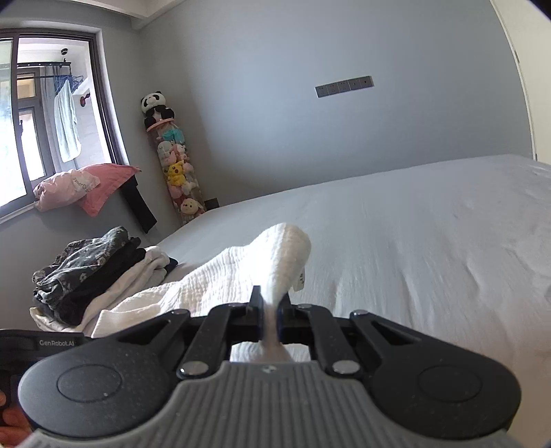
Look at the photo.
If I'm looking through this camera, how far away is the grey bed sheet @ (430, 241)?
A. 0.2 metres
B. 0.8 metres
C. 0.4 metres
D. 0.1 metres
C. 0.4 metres

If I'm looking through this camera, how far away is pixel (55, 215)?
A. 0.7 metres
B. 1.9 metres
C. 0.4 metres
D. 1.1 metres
D. 1.1 metres

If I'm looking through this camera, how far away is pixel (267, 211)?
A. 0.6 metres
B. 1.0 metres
B. 1.0 metres

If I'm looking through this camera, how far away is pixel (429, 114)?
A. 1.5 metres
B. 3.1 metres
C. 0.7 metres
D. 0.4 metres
A. 1.5 metres

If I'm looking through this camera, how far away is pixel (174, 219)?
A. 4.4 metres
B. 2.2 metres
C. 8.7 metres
B. 2.2 metres

